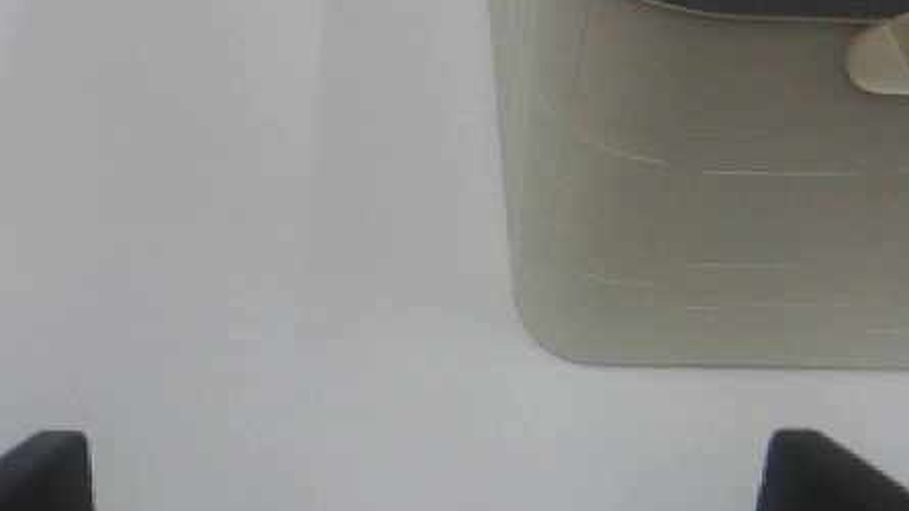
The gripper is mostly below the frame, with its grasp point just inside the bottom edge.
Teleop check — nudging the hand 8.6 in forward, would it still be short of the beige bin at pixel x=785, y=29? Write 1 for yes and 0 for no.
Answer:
0
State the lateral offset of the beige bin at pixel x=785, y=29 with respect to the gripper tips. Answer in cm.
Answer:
It's 9.5 cm right.
